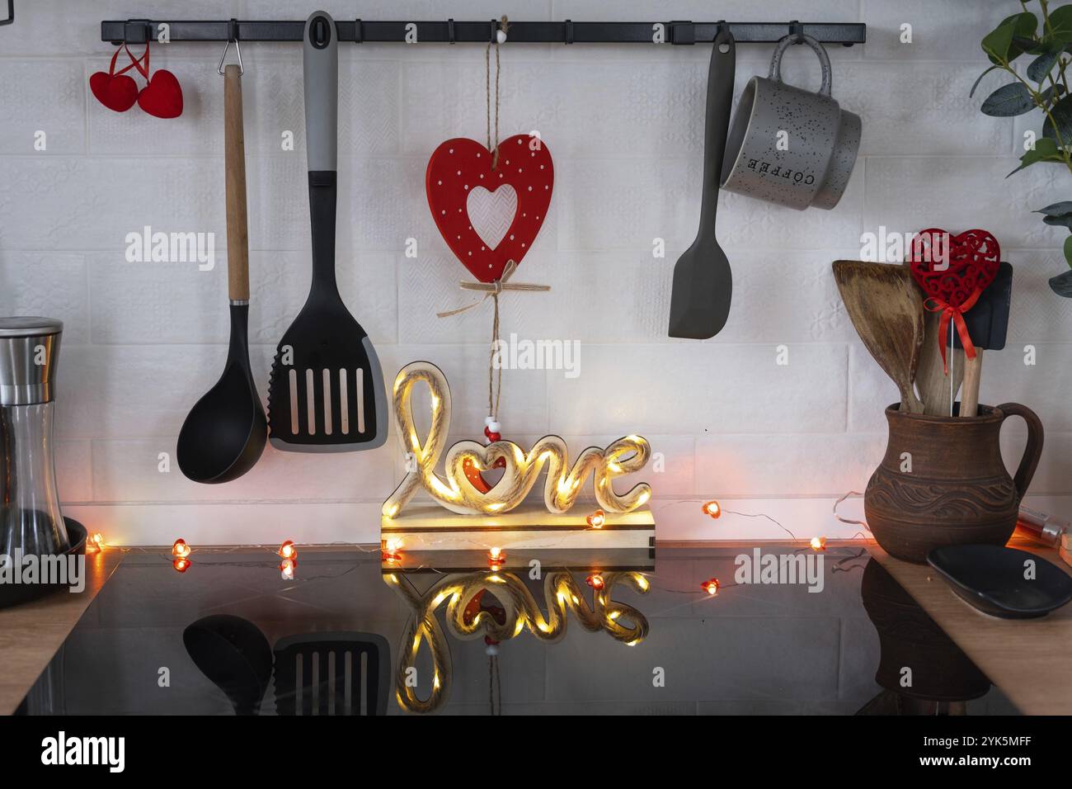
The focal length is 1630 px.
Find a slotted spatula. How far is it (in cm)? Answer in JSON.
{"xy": [322, 327], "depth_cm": 122.3}
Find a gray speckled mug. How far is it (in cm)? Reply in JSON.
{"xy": [799, 145], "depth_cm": 119.0}
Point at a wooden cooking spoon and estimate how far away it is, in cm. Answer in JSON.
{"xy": [886, 318], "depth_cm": 122.9}
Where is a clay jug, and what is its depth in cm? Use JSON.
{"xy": [947, 482], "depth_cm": 118.4}
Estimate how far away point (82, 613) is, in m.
1.13
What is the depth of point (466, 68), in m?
1.24
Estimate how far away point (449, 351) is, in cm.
126.7
